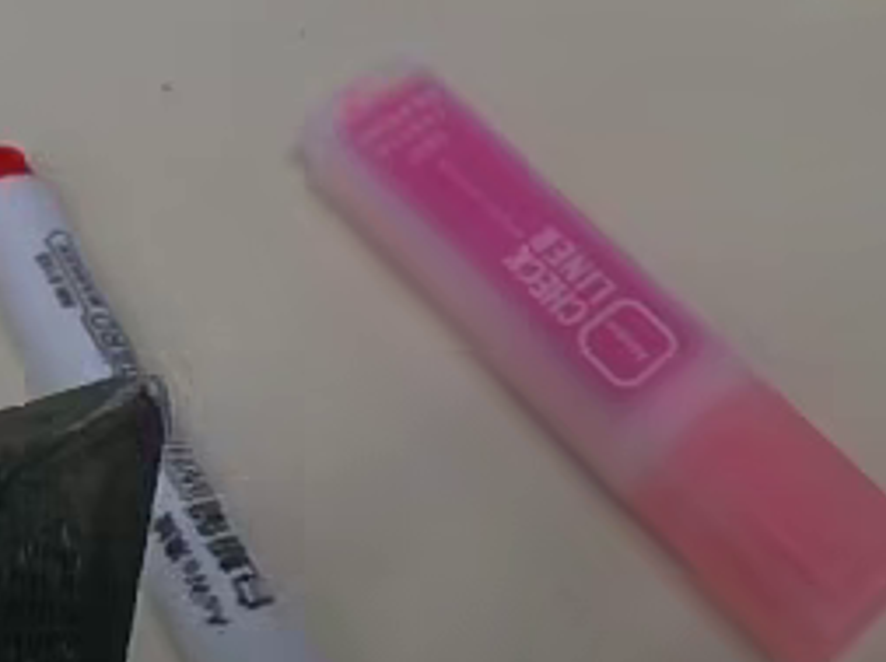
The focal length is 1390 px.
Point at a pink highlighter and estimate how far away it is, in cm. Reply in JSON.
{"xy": [789, 537], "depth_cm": 17.8}
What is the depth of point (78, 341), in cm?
19.1
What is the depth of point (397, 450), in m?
0.196
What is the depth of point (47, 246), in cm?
20.0
